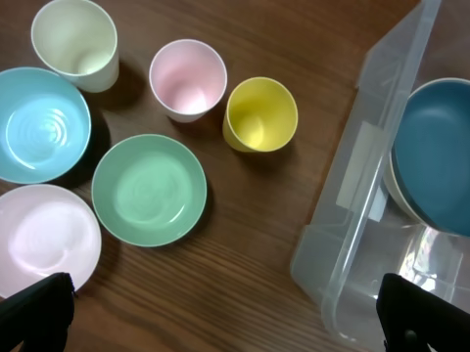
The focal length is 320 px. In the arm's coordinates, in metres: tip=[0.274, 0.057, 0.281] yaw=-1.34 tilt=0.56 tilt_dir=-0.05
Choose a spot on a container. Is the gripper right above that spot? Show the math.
Container: pixel (469, 39)
Where the gripper would land: (184, 225)
Gap right in the image ≈ 0.329 m
Gap up in the image ≈ 0.225 m
Image right, in the arm's axes = (cos(yaw), sin(yaw)) = (cos(-1.34), sin(-1.34)) = (0.229, -0.973)
Image up, in the arm's axes = (-sin(yaw), cos(yaw)) = (0.973, 0.229)
Move = gap right · image right + gap up · image up = 0.329 · (0.229, -0.973) + 0.225 · (0.973, 0.229) = (0.294, -0.269) m
Target = tip + move = (0.274, 0.057) + (0.294, -0.269) = (0.568, -0.212) m
Distance to move = √(0.294² + (-0.269)²) = 0.398 m
Lined up (within 0.02 m)? 0.398 ≥ 0.02, so no
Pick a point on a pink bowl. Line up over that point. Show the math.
Pink bowl: pixel (36, 239)
Where the gripper would land: (184, 225)
Gap right in the image ≈ -0.163 m
Gap up in the image ≈ -0.017 m
Image right, in the arm's axes = (cos(yaw), sin(yaw)) = (cos(-1.34), sin(-1.34)) = (0.229, -0.973)
Image up, in the arm's axes = (-sin(yaw), cos(yaw)) = (0.973, 0.229)
Move = gap right · image right + gap up · image up = -0.163 · (0.229, -0.973) + (-0.017) · (0.973, 0.229) = (-0.054, 0.155) m
Target = tip + move = (0.274, 0.057) + (-0.054, 0.155) = (0.220, 0.212) m
Distance to move = √((-0.054)² + 0.155²) = 0.164 m
Already lined up (within 0.02 m)? 0.164 ≥ 0.02, so no
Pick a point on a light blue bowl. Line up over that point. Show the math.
Light blue bowl: pixel (25, 113)
Where the gripper would land: (184, 225)
Gap right in the image ≈ -0.181 m
Gap up in the image ≈ 0.124 m
Image right, in the arm's axes = (cos(yaw), sin(yaw)) = (cos(-1.34), sin(-1.34)) = (0.229, -0.973)
Image up, in the arm's axes = (-sin(yaw), cos(yaw)) = (0.973, 0.229)
Move = gap right · image right + gap up · image up = -0.181 · (0.229, -0.973) + 0.124 · (0.973, 0.229) = (0.079, 0.205) m
Target = tip + move = (0.274, 0.057) + (0.079, 0.205) = (0.353, 0.262) m
Distance to move = √(0.079² + 0.205²) = 0.220 m
Already lined up (within 0.02 m)? 0.220 ≥ 0.02, so no
